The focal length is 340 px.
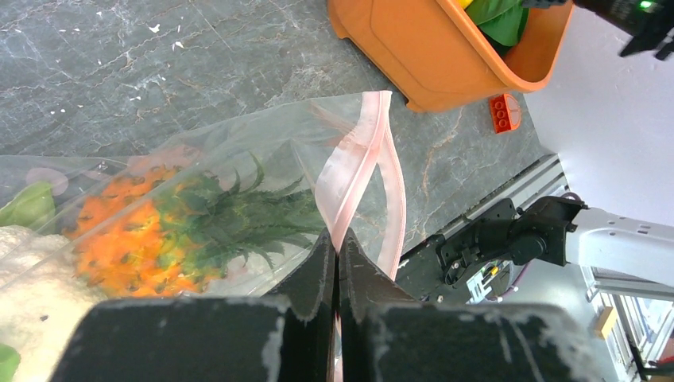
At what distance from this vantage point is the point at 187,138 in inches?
13.68

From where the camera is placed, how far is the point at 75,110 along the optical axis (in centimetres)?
30.2

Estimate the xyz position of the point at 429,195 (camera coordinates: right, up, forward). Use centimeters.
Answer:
(13.0, -0.5, 51.1)

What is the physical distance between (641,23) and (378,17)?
0.238 meters

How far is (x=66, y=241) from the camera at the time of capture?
28.9cm

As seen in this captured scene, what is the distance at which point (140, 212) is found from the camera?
31.8cm

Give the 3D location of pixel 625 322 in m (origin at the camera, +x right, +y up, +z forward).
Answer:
(0.641, -0.296, 0.772)

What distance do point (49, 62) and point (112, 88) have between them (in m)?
0.048

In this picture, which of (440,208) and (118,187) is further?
(440,208)

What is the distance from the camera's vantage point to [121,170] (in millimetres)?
315

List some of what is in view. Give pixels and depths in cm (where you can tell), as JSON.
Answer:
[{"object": "zipper", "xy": [358, 167]}, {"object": "bag", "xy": [263, 143], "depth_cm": 38.7}]

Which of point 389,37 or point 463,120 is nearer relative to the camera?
point 389,37

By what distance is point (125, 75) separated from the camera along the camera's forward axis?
0.325 m

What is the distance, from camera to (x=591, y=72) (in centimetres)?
60.5

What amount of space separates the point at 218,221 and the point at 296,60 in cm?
21.6

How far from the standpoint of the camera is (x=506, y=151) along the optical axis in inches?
24.51

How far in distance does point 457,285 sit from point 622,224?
219 millimetres

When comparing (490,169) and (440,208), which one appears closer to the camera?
(440,208)
